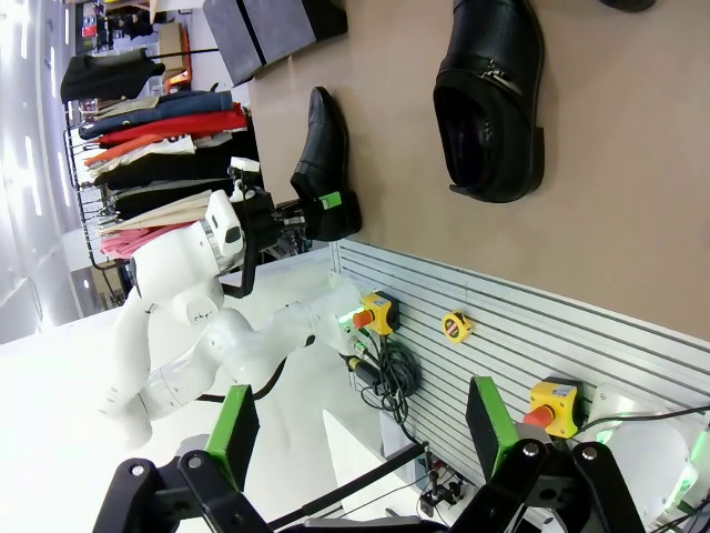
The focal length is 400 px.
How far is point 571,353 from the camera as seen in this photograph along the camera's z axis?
557mm

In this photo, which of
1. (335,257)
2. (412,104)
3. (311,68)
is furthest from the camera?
(335,257)

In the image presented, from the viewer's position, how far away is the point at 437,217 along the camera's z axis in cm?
54.6

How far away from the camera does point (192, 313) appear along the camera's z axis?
54.9cm

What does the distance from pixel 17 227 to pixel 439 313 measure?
14.414 ft

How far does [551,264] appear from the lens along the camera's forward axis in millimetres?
407

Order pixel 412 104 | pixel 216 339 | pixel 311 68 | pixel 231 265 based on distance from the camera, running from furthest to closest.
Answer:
pixel 216 339 → pixel 311 68 → pixel 231 265 → pixel 412 104

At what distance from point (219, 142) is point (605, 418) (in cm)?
190.8

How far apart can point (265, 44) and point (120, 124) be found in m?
1.234

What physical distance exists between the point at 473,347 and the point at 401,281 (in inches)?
9.21

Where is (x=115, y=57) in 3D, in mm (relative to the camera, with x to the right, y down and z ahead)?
(-1172, -1067, 1516)

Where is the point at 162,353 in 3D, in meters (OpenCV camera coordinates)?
(-0.967, 0.397, 1.838)

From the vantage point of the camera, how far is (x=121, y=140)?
1.558 meters

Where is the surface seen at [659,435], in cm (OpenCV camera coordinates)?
(41.7, 22.0, 40.3)

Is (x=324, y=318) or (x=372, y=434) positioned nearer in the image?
(x=324, y=318)

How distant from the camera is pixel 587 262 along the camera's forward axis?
36.7 centimetres

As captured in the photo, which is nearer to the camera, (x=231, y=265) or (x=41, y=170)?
(x=231, y=265)

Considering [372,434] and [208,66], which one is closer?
[372,434]

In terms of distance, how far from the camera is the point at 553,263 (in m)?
0.406

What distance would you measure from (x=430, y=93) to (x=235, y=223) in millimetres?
316

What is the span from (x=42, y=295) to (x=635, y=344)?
5055mm

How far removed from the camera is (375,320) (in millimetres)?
934

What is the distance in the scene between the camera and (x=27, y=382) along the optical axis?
1437 mm
